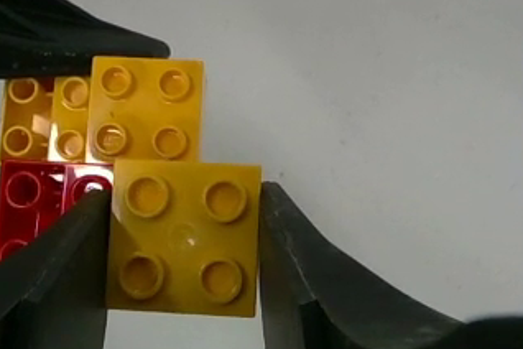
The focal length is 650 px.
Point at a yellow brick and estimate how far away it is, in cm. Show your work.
Position in the image: (181, 254)
Endpoints: (180, 311), (188, 163)
Size in the image = √((188 - 180)² + (311 - 163)²) = 148 px
Real size ≈ 3.1 cm
Distance from the camera = focal length · real size / size in the image = 650 · 3.1 / 148 = 13.6 cm
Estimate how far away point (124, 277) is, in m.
0.136
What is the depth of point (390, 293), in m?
0.085
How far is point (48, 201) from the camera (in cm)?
17.4
